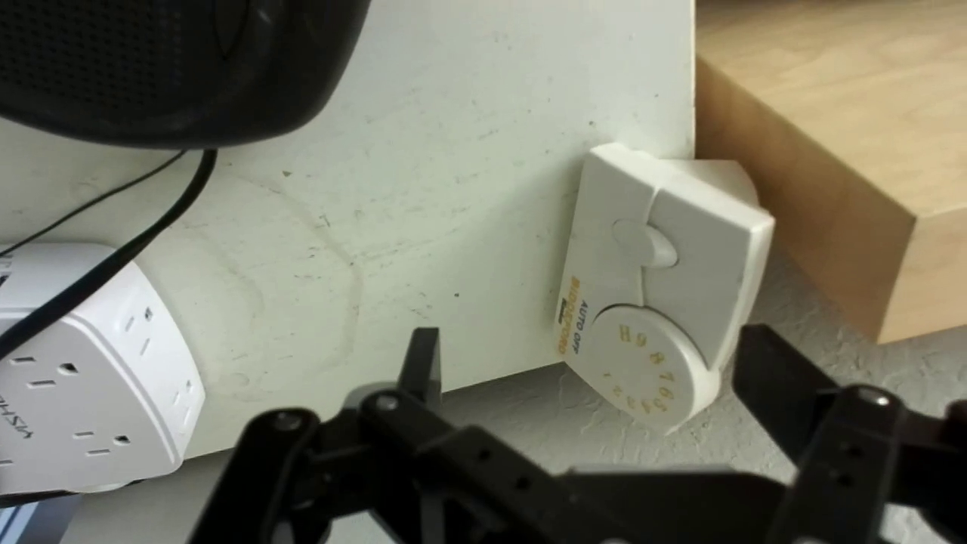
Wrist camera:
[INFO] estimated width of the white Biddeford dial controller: 77 millimeters
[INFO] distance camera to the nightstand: 221 millimeters
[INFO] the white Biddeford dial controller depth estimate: 202 millimeters
